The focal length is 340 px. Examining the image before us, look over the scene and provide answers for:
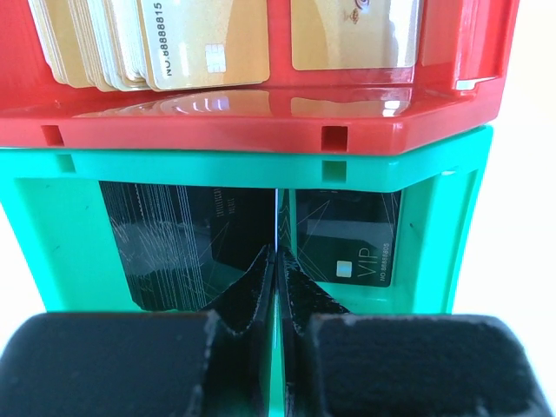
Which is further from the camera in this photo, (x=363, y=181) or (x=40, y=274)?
(x=40, y=274)

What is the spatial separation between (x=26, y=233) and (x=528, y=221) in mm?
227

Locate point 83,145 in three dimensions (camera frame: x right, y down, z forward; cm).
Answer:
(-6.2, -2.2, 10.8)

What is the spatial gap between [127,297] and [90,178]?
0.098 m

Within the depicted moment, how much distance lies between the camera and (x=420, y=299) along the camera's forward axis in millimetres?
152

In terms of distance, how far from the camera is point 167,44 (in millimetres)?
129

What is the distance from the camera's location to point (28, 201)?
12.7cm

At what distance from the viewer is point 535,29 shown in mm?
136

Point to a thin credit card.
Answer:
(278, 217)

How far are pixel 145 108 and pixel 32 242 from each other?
0.073 metres

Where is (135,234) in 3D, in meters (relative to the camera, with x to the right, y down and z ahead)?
(-0.073, 0.010, 0.172)

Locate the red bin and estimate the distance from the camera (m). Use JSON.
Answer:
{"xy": [261, 126], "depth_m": 0.093}

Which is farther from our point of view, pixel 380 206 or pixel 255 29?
pixel 380 206

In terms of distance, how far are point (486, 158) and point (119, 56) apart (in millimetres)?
146

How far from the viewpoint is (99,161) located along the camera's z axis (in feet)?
0.360

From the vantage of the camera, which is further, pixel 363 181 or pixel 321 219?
pixel 321 219

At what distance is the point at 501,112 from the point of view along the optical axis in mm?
151

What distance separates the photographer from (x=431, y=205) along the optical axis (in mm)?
131

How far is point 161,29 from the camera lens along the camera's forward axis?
0.414 feet
